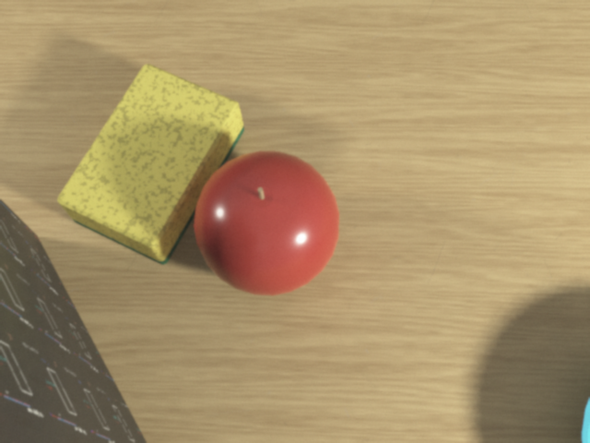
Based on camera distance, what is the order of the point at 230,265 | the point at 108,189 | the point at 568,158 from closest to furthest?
1. the point at 230,265
2. the point at 108,189
3. the point at 568,158

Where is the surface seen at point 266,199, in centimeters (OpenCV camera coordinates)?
(-1.5, -1.1, 42.2)

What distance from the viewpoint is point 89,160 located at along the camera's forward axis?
48.1 centimetres

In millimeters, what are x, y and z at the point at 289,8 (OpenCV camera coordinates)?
(-4, -147, 555)

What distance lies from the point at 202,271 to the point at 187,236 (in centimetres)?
2.5

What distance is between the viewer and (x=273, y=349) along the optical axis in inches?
18.51

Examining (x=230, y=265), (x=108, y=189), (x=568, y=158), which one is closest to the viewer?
(x=230, y=265)

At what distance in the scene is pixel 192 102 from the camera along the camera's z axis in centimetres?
49.2

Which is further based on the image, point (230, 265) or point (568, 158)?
point (568, 158)

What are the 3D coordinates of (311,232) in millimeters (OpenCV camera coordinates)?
(9, 6, 426)

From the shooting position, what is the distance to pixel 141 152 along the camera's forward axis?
48.1cm

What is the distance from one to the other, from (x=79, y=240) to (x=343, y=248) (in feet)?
0.54

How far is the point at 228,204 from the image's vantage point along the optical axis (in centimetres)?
42.5

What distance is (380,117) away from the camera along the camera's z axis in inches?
20.55

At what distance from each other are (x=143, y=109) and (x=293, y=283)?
148mm

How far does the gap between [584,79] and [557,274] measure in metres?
0.14

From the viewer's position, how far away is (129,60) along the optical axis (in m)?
0.55

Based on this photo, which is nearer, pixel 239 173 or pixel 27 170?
pixel 239 173

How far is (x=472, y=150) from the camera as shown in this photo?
511 millimetres

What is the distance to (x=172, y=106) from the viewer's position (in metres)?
0.49

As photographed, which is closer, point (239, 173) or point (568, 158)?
point (239, 173)

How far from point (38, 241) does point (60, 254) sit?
0.02 metres

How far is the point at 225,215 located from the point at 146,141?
0.09 m
